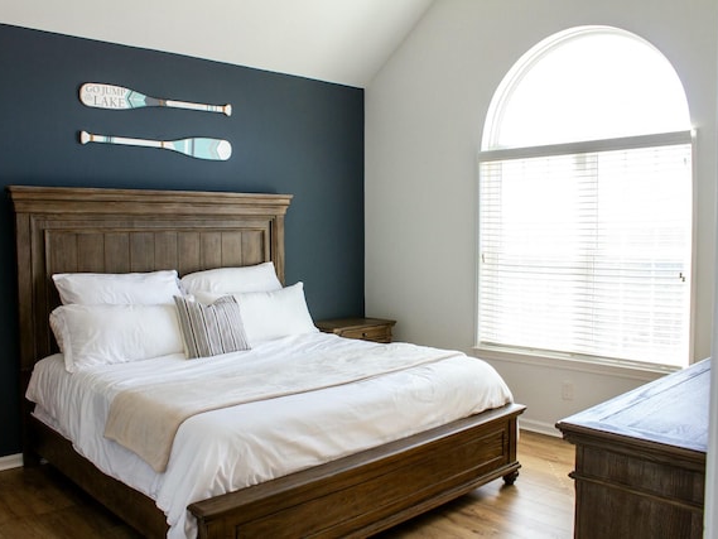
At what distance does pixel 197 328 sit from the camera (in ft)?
12.2

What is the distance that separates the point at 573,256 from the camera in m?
4.38

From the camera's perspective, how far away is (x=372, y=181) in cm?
557

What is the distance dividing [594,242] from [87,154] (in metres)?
3.18

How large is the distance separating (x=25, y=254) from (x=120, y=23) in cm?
148

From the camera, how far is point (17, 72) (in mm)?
3736

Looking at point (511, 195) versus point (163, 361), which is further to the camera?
point (511, 195)

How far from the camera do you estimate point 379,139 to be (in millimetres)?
5480

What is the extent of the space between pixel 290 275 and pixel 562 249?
199 cm

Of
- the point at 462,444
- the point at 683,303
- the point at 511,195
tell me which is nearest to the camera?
the point at 462,444

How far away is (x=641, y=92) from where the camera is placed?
4.12m

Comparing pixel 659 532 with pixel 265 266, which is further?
pixel 265 266

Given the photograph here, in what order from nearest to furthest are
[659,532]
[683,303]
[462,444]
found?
[659,532] < [462,444] < [683,303]

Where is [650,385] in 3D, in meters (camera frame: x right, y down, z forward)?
(0.87, 0.35, 2.03)

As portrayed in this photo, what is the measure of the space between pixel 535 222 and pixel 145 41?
2789 millimetres

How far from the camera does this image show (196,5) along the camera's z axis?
4.14 metres

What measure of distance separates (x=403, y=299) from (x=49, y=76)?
9.72ft

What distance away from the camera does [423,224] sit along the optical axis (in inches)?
204

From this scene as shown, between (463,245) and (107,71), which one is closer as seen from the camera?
(107,71)

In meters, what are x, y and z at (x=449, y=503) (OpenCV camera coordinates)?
(0.45, 1.17, 3.37)

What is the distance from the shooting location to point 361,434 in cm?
286

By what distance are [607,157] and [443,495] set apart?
2.33 metres

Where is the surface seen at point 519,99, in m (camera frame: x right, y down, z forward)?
(1.11, -1.18, 4.68)
